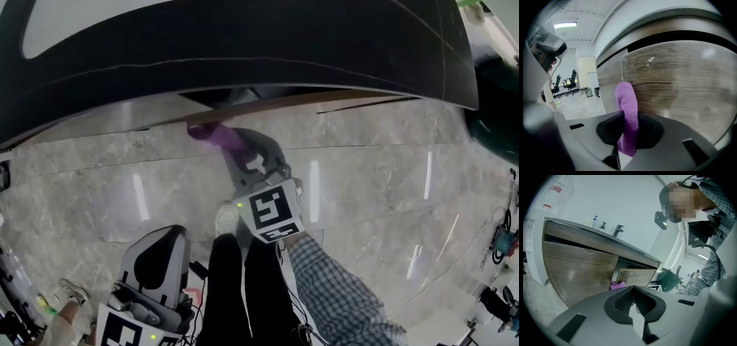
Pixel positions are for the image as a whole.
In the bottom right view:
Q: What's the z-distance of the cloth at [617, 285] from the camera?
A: around 249 mm
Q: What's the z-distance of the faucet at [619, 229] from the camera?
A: around 482 mm
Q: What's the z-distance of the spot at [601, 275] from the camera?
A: around 235 mm
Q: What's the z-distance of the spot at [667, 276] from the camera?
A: around 1275 mm
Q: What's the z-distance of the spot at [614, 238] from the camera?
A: around 184 mm
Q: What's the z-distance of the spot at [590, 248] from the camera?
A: around 169 mm
